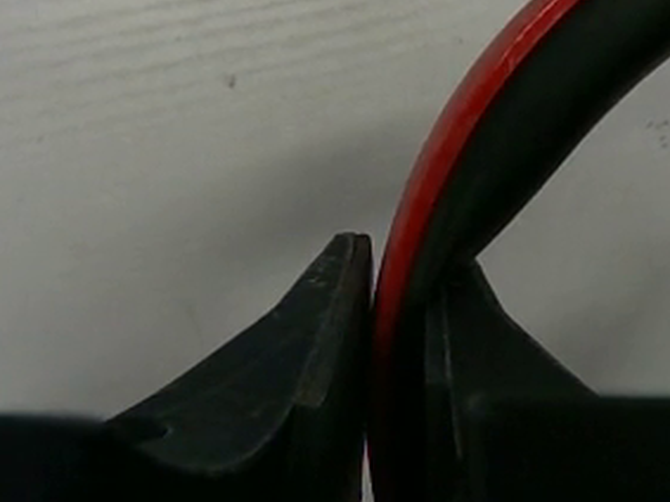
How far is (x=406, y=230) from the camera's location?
116 mm

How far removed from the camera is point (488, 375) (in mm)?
89

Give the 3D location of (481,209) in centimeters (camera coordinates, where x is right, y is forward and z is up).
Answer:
(1.9, 11.7, 0.5)

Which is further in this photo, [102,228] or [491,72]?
[102,228]

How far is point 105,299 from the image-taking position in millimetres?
229

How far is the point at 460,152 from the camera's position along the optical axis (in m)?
0.113

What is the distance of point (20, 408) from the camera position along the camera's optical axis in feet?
0.739

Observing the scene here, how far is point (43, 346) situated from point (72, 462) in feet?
0.635

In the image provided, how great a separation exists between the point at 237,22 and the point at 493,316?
0.148 m

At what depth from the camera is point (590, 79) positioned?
11.3 centimetres

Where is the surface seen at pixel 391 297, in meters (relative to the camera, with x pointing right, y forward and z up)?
(0.007, 0.117, -0.006)

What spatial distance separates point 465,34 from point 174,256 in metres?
0.098

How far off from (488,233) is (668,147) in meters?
0.173

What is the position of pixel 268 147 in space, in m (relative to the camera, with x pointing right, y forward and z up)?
(-0.016, 0.237, 0.026)

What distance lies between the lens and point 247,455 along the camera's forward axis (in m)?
0.064

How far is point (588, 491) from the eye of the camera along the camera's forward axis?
1.28 inches

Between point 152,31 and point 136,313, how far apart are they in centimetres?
6.8

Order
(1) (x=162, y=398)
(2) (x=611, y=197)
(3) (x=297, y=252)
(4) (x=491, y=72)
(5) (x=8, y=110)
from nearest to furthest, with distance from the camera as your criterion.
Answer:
(1) (x=162, y=398), (4) (x=491, y=72), (5) (x=8, y=110), (3) (x=297, y=252), (2) (x=611, y=197)

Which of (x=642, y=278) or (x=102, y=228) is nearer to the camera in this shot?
(x=102, y=228)

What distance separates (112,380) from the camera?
23.0 centimetres

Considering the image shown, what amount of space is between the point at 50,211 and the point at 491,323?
0.483 feet

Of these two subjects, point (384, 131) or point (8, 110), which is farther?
point (384, 131)

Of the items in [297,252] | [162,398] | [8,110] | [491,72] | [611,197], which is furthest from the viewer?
[611,197]
